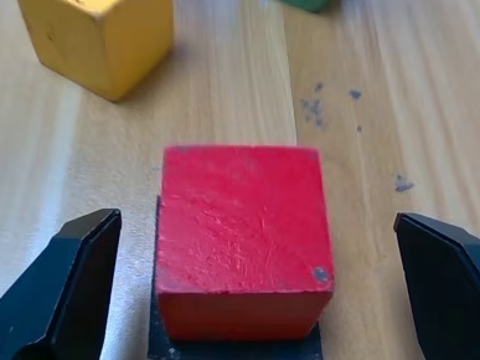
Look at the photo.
Any idea how wide the red block is?
A. 26 mm
B. 17 mm
C. 39 mm

C. 39 mm

Depth to the red block, please.
A. 112 mm
B. 224 mm
C. 449 mm
D. 56 mm

A. 112 mm

